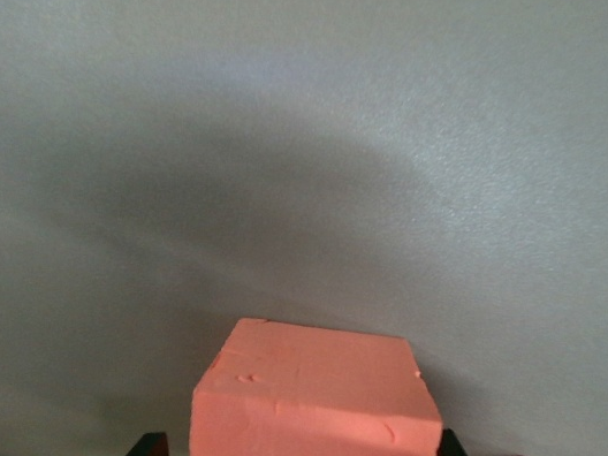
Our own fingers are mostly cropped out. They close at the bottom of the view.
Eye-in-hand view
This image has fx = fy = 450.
As seen by the hand camera, should the hand move up or down to line up on the orange block?
Answer:
up
